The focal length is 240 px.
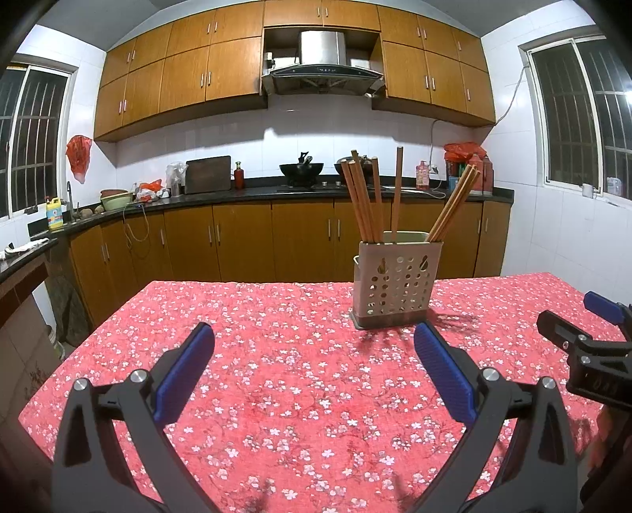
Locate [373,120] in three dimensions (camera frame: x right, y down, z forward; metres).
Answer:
(0.504, -1.186, 1.814)

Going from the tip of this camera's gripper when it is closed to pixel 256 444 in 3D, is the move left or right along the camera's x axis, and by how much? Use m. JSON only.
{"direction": "left", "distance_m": 0.057}

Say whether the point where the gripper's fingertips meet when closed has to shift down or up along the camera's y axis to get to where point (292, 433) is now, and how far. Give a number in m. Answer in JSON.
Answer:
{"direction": "down", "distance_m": 0.141}

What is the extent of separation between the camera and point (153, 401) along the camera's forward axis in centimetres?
5.5

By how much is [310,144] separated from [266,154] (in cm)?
37.6

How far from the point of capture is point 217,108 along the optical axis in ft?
5.079

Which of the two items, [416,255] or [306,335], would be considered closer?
[416,255]

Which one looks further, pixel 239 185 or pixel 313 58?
pixel 239 185

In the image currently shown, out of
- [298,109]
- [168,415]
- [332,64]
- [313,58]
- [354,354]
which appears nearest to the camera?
[168,415]

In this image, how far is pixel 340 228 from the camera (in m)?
1.508

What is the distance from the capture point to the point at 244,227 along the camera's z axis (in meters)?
1.465

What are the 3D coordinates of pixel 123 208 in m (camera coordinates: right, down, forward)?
(-1.483, -0.382, 1.413)

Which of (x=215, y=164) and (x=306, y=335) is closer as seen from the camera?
(x=306, y=335)

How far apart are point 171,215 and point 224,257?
471mm

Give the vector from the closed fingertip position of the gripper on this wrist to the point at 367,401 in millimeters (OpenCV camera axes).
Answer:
(59, 128, 104)

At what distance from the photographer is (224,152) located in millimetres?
1821

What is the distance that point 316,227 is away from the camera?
1496 mm

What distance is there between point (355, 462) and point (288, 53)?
2423 millimetres

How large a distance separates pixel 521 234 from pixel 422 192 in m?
1.011

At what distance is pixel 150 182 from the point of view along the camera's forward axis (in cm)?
182.3

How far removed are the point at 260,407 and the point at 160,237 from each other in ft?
5.255

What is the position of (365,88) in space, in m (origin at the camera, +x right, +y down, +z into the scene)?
(0.402, -1.355, 1.580)

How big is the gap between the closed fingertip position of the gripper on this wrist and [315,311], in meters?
0.303

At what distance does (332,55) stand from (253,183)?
1237 millimetres

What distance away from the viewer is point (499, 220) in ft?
5.116

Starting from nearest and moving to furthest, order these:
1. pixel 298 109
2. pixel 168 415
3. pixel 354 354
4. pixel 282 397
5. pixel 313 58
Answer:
pixel 168 415, pixel 282 397, pixel 354 354, pixel 313 58, pixel 298 109

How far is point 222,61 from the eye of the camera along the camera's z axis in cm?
124.8
